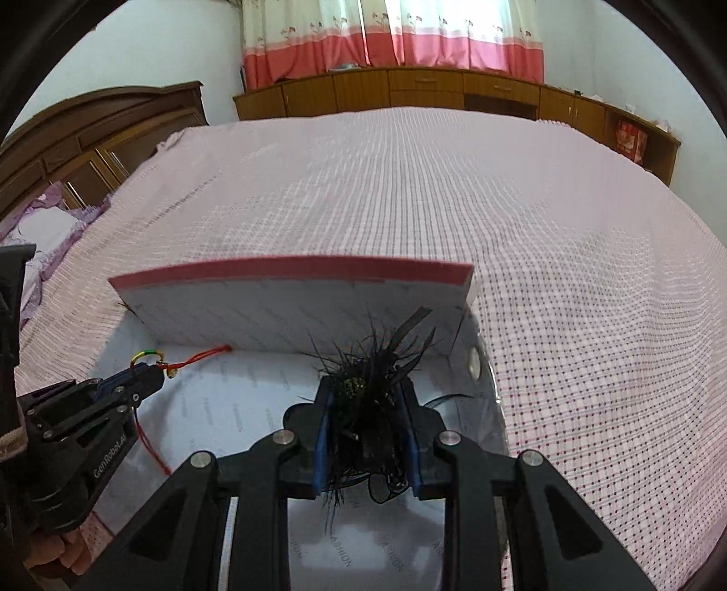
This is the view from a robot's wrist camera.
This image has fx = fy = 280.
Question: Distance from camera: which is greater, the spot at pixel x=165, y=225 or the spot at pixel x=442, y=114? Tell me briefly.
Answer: The spot at pixel x=442, y=114 is deeper.

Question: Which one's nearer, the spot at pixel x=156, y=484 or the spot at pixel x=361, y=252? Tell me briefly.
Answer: The spot at pixel x=156, y=484, by the look of it.

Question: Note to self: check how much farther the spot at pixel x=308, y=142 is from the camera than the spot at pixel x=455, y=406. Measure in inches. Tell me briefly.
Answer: 17.3 inches.

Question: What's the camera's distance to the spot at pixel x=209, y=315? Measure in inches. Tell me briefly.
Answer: It's 7.0 inches away.

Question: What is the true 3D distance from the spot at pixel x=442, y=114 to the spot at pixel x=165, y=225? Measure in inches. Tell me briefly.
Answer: I get 32.8 inches.

